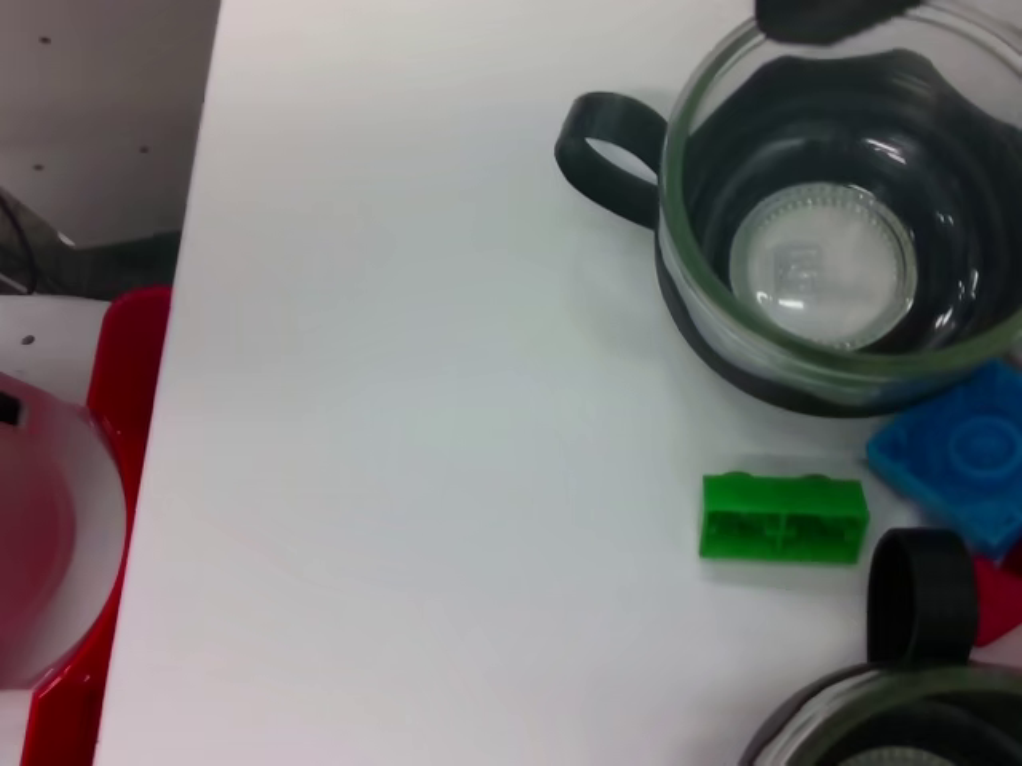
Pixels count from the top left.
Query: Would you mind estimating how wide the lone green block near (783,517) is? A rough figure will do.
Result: Just about 18mm.
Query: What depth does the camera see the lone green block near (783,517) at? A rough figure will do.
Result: Estimated at 195mm.
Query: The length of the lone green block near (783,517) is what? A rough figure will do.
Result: My estimate is 32mm.
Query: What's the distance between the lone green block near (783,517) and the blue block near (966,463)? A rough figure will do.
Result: That's roughly 38mm.
